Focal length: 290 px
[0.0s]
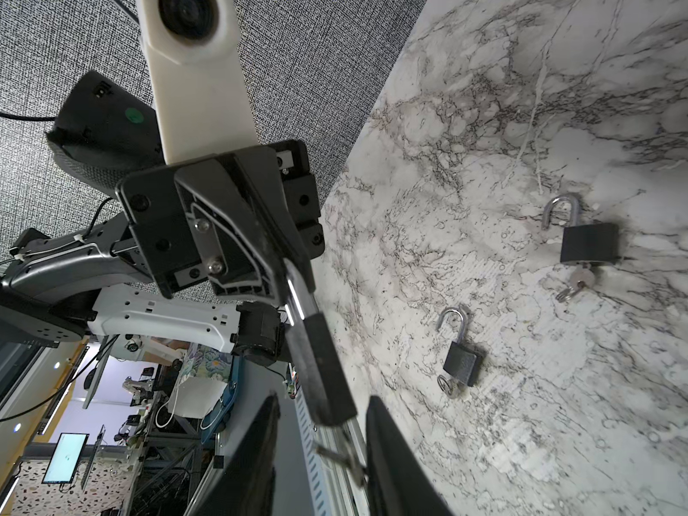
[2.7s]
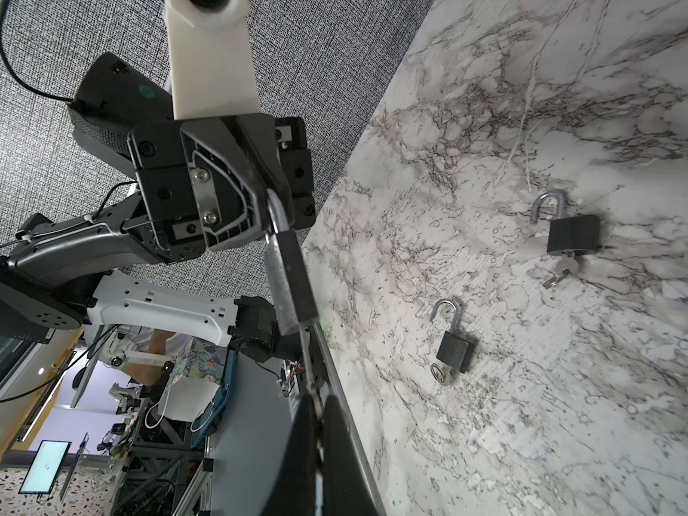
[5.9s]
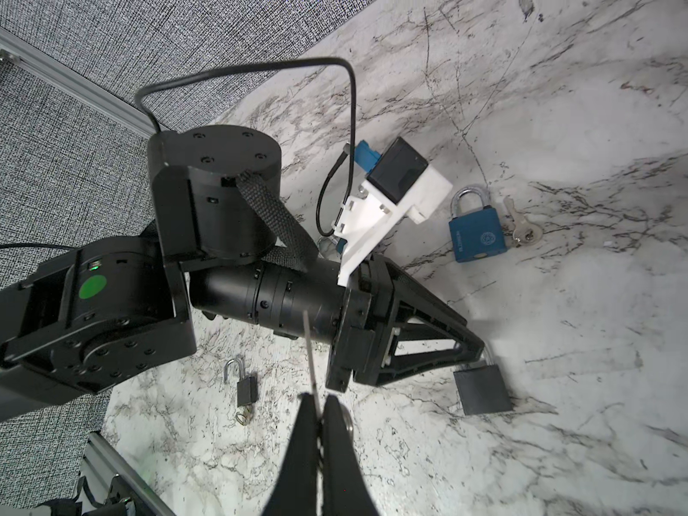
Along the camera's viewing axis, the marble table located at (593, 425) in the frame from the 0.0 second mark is 0.209 metres out.
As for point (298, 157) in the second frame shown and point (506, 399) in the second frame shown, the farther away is point (506, 399) in the second frame shown.
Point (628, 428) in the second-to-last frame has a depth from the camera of 0.197 metres.
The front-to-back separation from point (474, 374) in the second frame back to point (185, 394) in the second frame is 0.533 metres.
